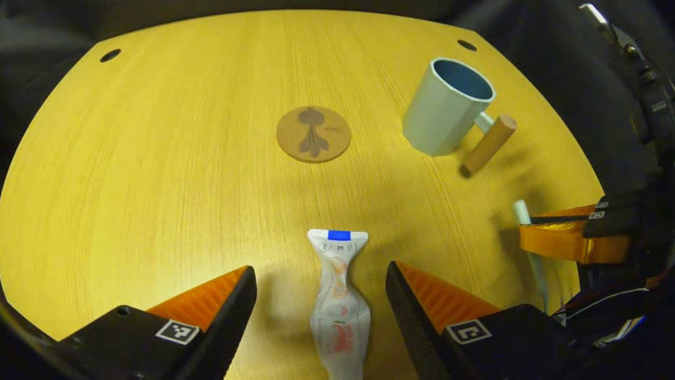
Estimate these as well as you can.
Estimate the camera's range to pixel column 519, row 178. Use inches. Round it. 11
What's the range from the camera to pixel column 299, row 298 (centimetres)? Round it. 19
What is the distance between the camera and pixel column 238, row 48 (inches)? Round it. 14
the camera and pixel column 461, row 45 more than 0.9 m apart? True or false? False.
